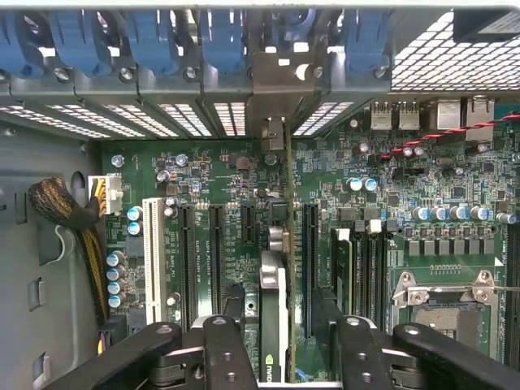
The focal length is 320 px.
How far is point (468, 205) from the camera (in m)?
0.219
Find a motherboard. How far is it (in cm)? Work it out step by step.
Pixel: (401, 233)
Opposite edges: (108, 259), (508, 243)
Span in the image = sqrt((508 - 108)^2 + (259 - 243)^2) = 400 px
Real span: about 27.2 cm
Distance from the camera = focal length * real span / span in the image = 320 * 27.2 / 400 = 21.8 cm
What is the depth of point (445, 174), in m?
0.217
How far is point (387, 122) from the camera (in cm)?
19.9
